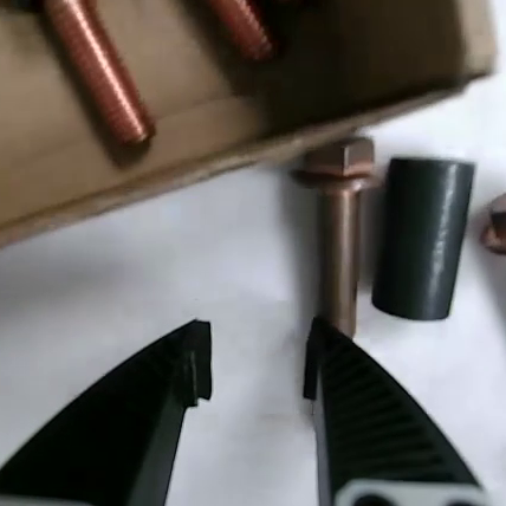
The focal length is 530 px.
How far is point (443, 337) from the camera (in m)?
0.135
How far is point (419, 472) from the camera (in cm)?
8.4
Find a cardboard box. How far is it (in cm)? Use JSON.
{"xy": [38, 180], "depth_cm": 12.3}
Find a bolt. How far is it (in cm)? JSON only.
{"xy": [337, 245], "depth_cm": 12.1}
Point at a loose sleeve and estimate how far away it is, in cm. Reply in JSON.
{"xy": [426, 254], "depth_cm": 11.4}
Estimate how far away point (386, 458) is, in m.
0.088
